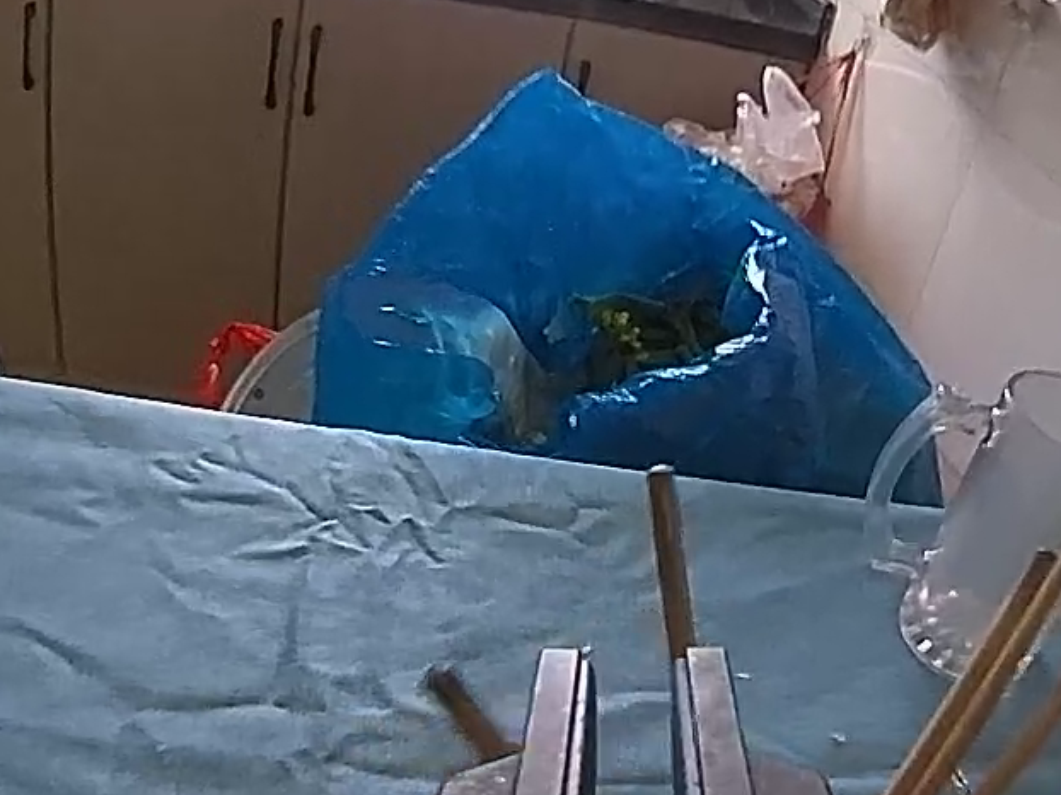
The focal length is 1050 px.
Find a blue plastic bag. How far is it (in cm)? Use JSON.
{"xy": [459, 326], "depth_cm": 77.2}
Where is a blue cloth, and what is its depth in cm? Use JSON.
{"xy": [43, 673], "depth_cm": 38.3}
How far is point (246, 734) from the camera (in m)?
0.39
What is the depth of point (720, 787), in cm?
9.4
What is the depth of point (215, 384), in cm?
92.7
